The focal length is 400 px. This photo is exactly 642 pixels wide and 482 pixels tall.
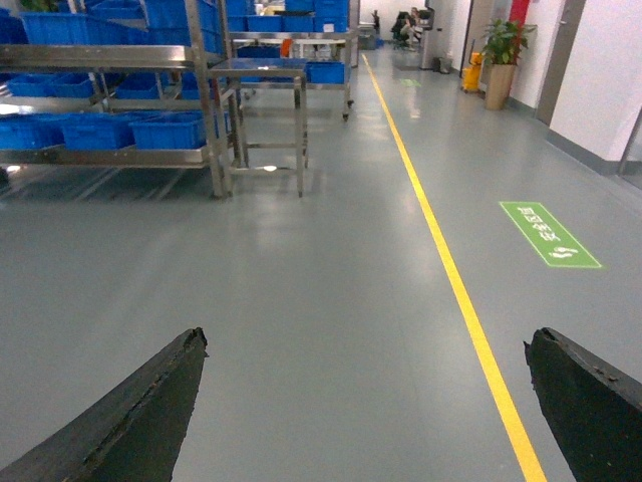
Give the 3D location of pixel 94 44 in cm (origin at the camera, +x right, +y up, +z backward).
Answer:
(-125.4, 110.9, -215.9)

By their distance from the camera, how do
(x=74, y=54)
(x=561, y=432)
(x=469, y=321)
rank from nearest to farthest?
1. (x=561, y=432)
2. (x=469, y=321)
3. (x=74, y=54)

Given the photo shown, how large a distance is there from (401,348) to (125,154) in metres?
1.940

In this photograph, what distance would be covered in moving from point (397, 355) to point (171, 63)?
1846 millimetres

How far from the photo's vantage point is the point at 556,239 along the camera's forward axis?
86.34 inches

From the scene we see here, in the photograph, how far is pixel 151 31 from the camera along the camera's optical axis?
246.9cm

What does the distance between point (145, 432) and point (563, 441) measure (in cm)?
8.7

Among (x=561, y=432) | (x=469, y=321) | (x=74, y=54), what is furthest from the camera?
(x=74, y=54)

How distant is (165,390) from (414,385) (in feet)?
4.513

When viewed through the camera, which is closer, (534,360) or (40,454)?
(40,454)

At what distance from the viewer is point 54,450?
0.205 feet

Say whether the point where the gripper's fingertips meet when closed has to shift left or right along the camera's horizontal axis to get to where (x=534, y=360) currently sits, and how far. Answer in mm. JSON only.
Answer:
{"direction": "right", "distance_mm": 42}

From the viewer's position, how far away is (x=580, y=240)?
7.165ft

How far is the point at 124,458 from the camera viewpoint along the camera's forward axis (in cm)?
6.7

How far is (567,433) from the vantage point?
8.7 cm

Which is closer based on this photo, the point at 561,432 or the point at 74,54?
the point at 561,432

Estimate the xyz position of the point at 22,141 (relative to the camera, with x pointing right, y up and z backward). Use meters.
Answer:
(-1.786, 0.641, -2.349)

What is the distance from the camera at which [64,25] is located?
82.27 inches

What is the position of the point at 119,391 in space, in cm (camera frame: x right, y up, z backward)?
(-3.9, -2.7, -7.6)

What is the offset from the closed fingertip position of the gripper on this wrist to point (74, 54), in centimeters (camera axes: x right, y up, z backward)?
(-132.7, 104.3, -198.8)

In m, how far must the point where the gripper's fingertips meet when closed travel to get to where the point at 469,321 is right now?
1.636

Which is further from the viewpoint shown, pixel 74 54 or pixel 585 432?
pixel 74 54

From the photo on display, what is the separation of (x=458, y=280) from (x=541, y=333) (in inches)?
72.87

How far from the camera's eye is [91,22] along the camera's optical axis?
212.1 cm

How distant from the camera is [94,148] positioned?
2.401 m

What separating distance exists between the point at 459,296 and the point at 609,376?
1.757m

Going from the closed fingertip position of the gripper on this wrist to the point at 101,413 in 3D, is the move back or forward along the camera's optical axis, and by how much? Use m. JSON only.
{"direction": "back", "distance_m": 0.031}
